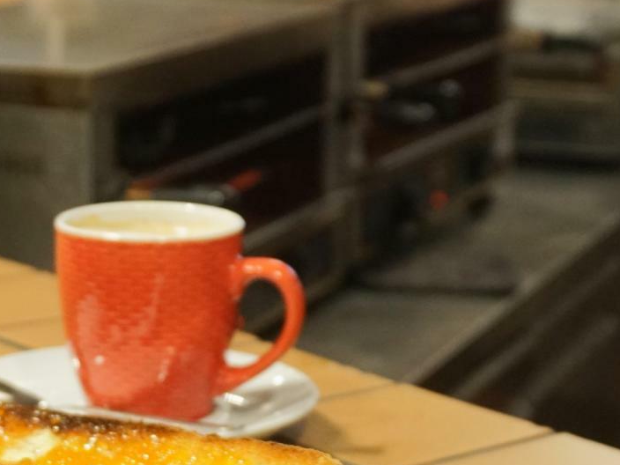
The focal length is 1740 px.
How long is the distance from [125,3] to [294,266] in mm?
397

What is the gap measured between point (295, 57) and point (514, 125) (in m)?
1.50

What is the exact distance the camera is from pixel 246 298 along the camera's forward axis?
2.00 m

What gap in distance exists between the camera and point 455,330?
2.29 m

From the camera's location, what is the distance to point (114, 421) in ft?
2.71

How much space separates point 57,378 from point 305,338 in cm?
125

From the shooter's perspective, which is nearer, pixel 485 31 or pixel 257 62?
pixel 257 62

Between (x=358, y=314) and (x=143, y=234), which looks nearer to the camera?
(x=143, y=234)

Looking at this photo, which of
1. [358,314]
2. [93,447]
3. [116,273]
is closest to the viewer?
[93,447]

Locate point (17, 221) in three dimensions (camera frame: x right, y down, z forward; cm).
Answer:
(-29, -1, 176)

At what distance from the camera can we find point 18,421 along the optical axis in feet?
2.74

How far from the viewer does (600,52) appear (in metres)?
3.35

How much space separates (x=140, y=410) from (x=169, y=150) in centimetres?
87

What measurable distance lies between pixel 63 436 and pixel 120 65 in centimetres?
92

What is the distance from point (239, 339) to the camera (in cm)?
120

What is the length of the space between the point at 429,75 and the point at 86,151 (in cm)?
93

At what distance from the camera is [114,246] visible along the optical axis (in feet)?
3.10

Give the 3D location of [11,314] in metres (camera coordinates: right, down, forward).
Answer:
(-0.21, 0.06, 1.26)

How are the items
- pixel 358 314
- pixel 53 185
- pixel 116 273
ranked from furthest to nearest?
pixel 358 314
pixel 53 185
pixel 116 273

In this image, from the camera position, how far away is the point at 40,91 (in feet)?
5.55

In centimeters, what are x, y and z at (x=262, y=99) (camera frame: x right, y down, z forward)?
(-6, -16, 203)

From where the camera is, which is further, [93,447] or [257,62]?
[257,62]

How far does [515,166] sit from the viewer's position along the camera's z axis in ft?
11.6
